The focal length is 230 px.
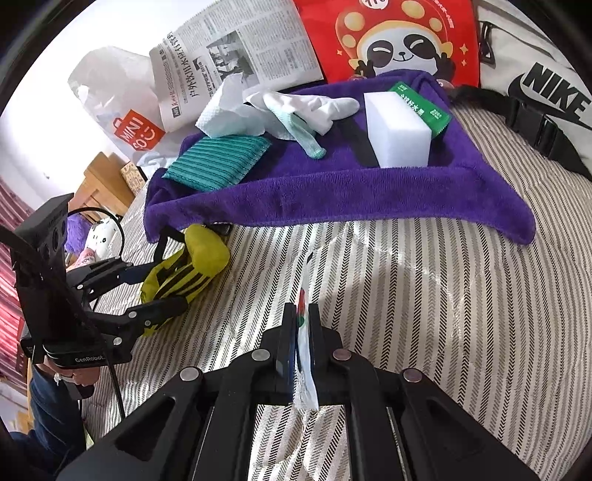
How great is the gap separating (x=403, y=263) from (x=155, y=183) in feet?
0.950

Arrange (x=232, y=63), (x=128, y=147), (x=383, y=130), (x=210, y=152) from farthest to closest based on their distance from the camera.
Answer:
1. (x=128, y=147)
2. (x=232, y=63)
3. (x=210, y=152)
4. (x=383, y=130)

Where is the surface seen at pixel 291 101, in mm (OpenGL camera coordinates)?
(-10, 145, -185)

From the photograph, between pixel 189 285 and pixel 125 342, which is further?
pixel 189 285

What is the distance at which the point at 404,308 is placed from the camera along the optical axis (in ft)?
0.388

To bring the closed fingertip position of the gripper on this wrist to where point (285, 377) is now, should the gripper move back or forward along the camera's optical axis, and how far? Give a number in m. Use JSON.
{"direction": "back", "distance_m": 0.059}

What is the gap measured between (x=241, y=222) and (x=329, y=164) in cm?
9.7

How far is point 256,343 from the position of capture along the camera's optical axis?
0.138 meters

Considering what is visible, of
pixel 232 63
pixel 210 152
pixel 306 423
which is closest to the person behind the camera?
pixel 306 423

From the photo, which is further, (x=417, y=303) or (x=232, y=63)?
(x=232, y=63)

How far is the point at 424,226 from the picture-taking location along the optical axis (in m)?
0.138

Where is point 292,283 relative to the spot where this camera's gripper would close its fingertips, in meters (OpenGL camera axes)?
(-0.007, 0.015, -0.025)

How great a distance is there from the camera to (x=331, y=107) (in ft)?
0.721

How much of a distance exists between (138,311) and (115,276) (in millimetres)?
74

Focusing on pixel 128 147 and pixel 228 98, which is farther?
pixel 128 147

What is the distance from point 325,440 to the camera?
0.300 ft

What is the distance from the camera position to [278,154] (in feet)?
0.788

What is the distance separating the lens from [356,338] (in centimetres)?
12.0

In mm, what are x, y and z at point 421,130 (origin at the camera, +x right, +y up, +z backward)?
(75, 76, -113)

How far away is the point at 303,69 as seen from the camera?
0.813 feet

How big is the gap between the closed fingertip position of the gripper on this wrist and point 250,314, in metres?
0.044

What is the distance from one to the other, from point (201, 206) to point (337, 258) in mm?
136

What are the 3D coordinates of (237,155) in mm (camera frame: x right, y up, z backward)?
(-66, 100, -215)

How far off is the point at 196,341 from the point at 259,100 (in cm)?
24.0

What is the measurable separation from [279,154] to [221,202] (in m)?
0.097

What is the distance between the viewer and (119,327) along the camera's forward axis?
0.120 m

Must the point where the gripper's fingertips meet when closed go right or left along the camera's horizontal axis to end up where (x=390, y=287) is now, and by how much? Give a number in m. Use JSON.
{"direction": "right", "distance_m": 0.053}
